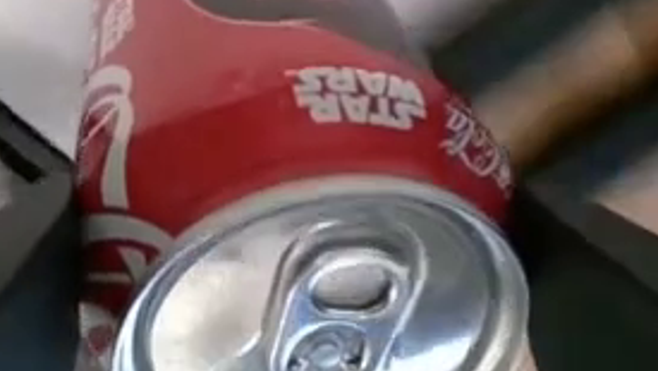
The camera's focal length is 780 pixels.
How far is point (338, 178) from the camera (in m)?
0.080
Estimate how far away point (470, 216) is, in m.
0.086
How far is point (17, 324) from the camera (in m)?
0.064
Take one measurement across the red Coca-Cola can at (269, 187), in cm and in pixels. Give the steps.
Actual size ≈ 5.1 cm
Opposite edges: (77, 186), (510, 190)
Size in pixels = √((510 - 77)² + (190 - 186)²) = 433 px
